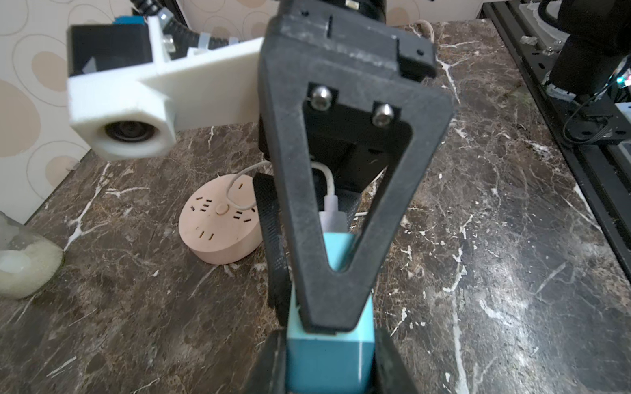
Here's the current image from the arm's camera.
Depth reading at the point at column 376, row 342? Use millimetres. A rough figure will do. Digits only.

83

teal cube visible?

yes

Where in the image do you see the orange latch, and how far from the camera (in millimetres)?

no orange latch in this image

